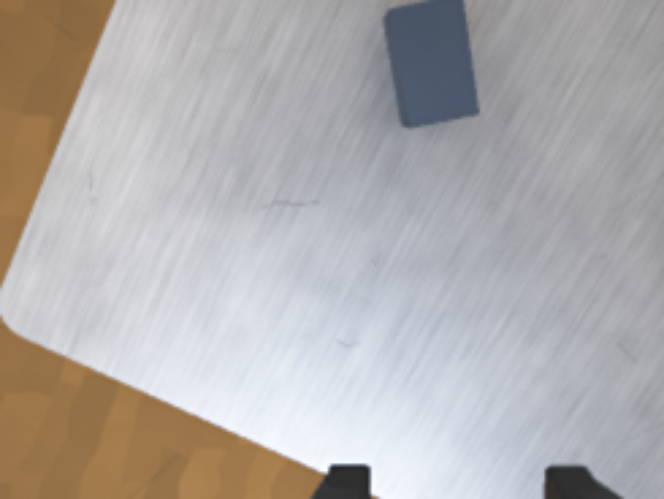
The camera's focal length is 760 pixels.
<question>Tell me the distance from the camera to pixel [372, 31].</question>
<answer>Approx. 25.0 cm</answer>
<question>Measure the straight-line distance from pixel [14, 248] to the block seen at [432, 61].</question>
<answer>Approx. 15.0 cm</answer>
<question>Depth of the block seen at [432, 61] from the viewer?</question>
<answer>Approx. 22.2 cm</answer>
<question>If I'm looking through this camera, how far away is pixel [14, 248]?</question>
<answer>Approx. 26.3 cm</answer>
<question>Estimate depth: pixel [266, 120].</question>
<answer>Approx. 25.5 cm</answer>
